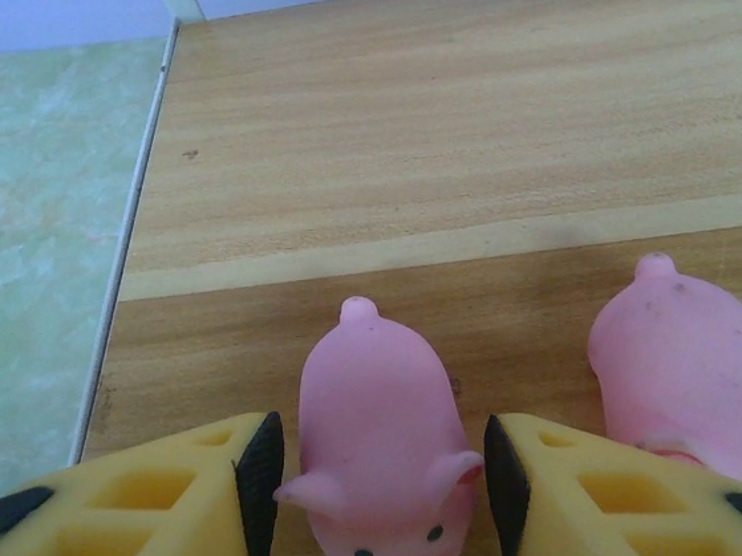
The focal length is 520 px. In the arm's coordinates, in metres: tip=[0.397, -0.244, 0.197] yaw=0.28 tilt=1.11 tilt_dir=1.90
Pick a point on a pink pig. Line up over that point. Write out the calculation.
Pink pig: pixel (392, 469)
Where the gripper would land: (384, 406)
Offset right in the picture ≈ 0.002 m
Offset up in the picture ≈ -0.013 m
Picture right, in the arm's axes = (cos(yaw), sin(yaw)) = (cos(0.28), sin(0.28)) = (0.961, 0.276)
Picture up, in the arm's axes = (-sin(yaw), cos(yaw)) = (-0.276, 0.961)
Move = offset right * picture right + offset up * picture up = 0.002 * (0.961, 0.276) + (-0.013) * (-0.276, 0.961) = (0.006, -0.012) m
Goal = tip + move = (0.397, -0.244) + (0.006, -0.012) = (0.403, -0.256) m
Length of the move = sqrt(0.006^2 + (-0.012)^2) = 0.013 m
Lined up already (within 0.02 m)? 0.013 < 0.02, so yes
